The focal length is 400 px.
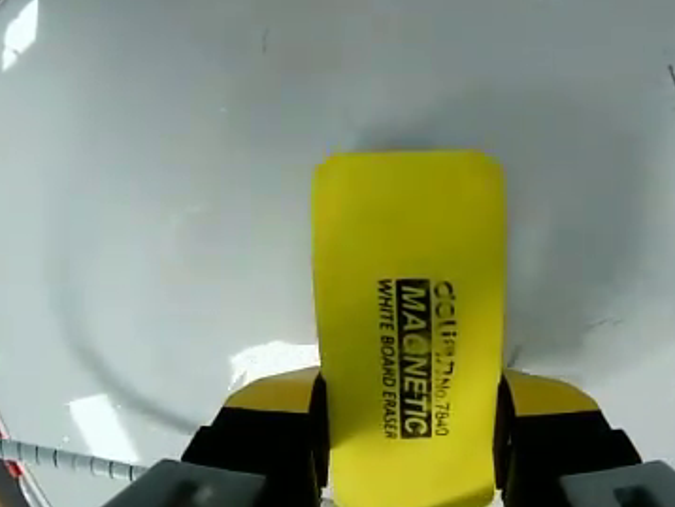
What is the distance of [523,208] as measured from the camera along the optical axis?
0.392 feet

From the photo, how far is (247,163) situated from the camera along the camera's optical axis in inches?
5.36

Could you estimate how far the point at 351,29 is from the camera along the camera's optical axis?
12.5 cm

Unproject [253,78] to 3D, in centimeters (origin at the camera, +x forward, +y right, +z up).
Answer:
(13.3, -3.3, 6.2)

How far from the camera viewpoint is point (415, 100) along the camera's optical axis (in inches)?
4.84

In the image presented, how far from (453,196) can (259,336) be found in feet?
0.29

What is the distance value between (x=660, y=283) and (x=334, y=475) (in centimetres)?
12.9

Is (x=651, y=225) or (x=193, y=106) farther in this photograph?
(x=193, y=106)

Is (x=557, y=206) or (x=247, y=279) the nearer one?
(x=557, y=206)

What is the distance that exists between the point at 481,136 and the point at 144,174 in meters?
0.13

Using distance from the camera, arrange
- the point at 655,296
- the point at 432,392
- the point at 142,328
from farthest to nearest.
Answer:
1. the point at 142,328
2. the point at 655,296
3. the point at 432,392

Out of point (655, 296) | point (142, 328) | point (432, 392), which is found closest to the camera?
point (432, 392)

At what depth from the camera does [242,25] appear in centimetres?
13.3

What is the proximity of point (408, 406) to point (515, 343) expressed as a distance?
2.15 inches

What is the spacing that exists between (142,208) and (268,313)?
0.219 ft

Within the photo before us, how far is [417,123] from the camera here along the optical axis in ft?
0.41

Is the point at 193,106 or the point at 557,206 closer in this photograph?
the point at 557,206

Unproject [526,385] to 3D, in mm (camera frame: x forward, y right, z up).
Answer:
(85, 44, -33)

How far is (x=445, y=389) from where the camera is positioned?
0.295ft

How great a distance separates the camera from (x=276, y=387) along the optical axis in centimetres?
9.2

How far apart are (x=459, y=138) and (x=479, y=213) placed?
1.75 inches

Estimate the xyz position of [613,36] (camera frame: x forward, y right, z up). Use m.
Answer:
(0.105, 0.101, 0.080)

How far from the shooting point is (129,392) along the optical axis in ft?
0.52
